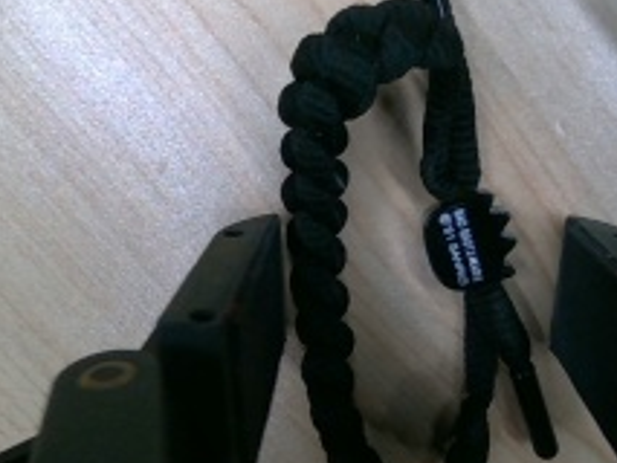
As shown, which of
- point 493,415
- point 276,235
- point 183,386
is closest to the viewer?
point 183,386

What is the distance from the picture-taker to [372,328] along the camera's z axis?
0.11m

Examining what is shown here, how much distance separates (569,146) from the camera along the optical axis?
0.323 ft

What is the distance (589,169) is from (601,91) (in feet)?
0.04

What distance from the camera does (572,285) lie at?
8.4 cm

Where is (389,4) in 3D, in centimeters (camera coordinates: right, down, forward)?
(1.0, -2.8, 7.6)

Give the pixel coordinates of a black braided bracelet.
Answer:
[317, 186]

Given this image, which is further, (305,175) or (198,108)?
(198,108)

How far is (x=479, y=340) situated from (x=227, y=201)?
0.05 metres

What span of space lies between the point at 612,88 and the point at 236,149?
61 mm

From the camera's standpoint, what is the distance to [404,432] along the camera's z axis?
111mm

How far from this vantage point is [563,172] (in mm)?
99

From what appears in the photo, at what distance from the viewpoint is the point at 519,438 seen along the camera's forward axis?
0.11 metres

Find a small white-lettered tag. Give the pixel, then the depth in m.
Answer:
(456,244), 0.091 m

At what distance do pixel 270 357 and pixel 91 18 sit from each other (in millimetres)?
63

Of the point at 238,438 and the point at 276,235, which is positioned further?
the point at 276,235

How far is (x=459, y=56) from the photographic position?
0.08 m

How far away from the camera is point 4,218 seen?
0.373 feet

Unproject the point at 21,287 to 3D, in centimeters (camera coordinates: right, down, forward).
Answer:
(-5.0, 1.0, 11.5)
